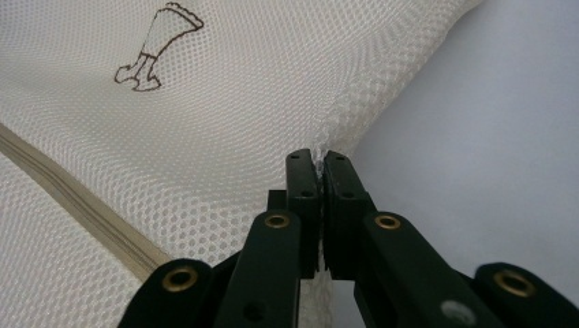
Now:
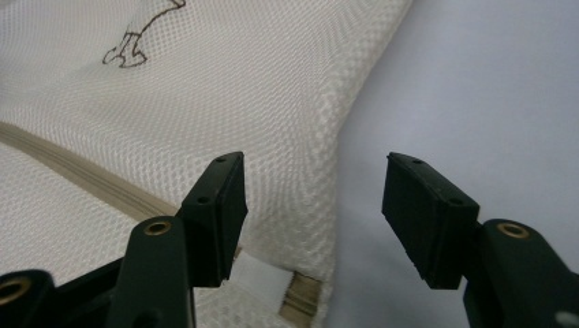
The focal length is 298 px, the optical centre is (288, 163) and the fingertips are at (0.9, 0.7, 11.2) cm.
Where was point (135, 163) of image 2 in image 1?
[139, 201]
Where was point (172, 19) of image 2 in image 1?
[189, 43]
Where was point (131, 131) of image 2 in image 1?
[139, 163]
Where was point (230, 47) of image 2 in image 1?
[244, 79]
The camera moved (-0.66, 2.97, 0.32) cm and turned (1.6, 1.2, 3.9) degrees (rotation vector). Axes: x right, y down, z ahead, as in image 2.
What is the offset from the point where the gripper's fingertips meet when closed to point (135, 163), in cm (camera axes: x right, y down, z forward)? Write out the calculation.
Match in image 1: (139, 201)
Lens distortion: small
Corrected for the turn = (139, 201) rotated by (-1.6, -1.2, -3.9) degrees = (134, 220)
Disparity in y = 220 - 163 = 57 px
Pixels from centre = 220 - 163 = 57 px
Depth = (focal length * move down - pixels from centre * move ahead) / disparity = (298 * 2.97 - 57 * 0.32) / 57 = (885.06 - 18.24) / 57 = 866.82 / 57 = 15.2 cm
Right of the camera = (x - centre x) * depth / focal length = (135 - 288) * 15.2 / 298 = -7.8 cm
Down from the camera = (y - centre y) * depth / focal length = (163 - 163) * 15.2 / 298 = 0.0 cm
Offset = (right, down, depth) - fingertips = (-7.8, 0.0, 15.2) - (0.9, 0.7, 11.2) = (-8.7, -0.7, 4.0) cm
If I closed now, would that point be between the fingertips? no
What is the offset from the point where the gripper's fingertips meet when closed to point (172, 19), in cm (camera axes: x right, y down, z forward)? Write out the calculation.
Match in image 1: (189, 43)
Lens distortion: small
Corrected for the turn = (189, 43) rotated by (-1.6, -1.2, -3.9) degrees = (175, 59)
Disparity in y = 59 - 19 = 40 px
Pixels from centre = 59 - 163 = -104 px
Depth = (focal length * move down - pixels from centre * move ahead) / disparity = (298 * 2.97 - (-104) * 0.32) / 40 = (885.06 - (-33.28)) / 40 = 918.34 / 40 = 23.0 cm
Right of the camera ~ -9.0 cm
Down from the camera ~ -11.2 cm
Offset = (right, down, depth) - fingertips = (-9.0, -11.2, 23.0) - (0.9, 0.7, 11.2) = (-9.9, -11.9, 11.8) cm
If I closed now, would that point be between the fingertips? no
